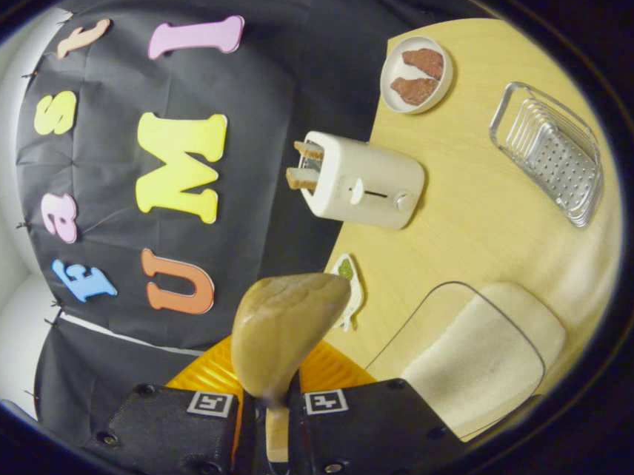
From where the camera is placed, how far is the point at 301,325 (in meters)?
0.075

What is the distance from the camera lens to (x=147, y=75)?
405mm

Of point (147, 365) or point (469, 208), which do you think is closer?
point (469, 208)

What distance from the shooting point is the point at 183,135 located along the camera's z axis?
54.0cm

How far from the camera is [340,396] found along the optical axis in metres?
0.070

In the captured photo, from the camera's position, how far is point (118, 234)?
64.1 cm

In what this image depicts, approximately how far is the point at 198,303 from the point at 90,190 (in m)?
0.646

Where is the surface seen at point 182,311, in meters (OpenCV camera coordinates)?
(-0.515, 0.341, 0.792)

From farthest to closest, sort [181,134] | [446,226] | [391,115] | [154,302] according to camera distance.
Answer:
1. [154,302]
2. [181,134]
3. [391,115]
4. [446,226]

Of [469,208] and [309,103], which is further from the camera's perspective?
[309,103]

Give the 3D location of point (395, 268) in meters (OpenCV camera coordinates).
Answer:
(0.147, 0.065, 0.419)

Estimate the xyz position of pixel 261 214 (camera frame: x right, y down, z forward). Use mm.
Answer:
(-165, -79, 691)

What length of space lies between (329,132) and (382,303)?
49.9 centimetres

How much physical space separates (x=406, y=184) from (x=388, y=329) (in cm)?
28.3

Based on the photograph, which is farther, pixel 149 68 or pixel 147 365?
pixel 147 365

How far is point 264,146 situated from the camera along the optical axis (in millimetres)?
590

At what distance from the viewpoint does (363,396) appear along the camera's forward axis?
0.069m

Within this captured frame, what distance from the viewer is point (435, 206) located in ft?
1.116

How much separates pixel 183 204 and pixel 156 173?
0.144 m

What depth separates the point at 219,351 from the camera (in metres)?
0.100

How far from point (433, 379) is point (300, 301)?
33.1cm

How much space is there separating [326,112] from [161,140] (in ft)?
1.583

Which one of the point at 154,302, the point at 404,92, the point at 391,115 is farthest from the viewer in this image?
the point at 154,302
